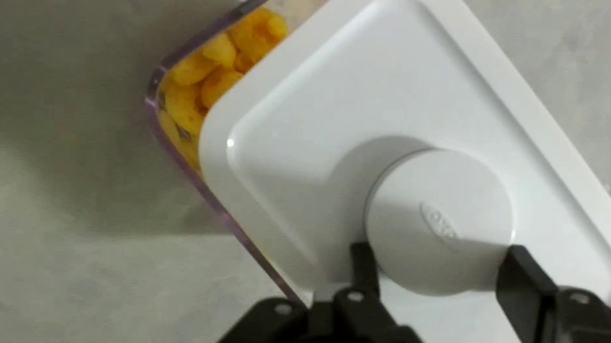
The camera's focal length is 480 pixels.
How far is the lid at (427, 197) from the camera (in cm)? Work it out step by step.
Physical span ~ 10.7 cm
Endpoints: (307, 293), (543, 106)
Span in pixels = sqrt((543 - 307)**2 + (293 - 106)**2) = 301 px
Distance = focal length * physical span / span in pixels = 480 * 10.7 / 301 = 17.1 cm
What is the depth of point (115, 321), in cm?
33.2
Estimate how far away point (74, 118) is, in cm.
28.4
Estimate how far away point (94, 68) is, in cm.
28.0
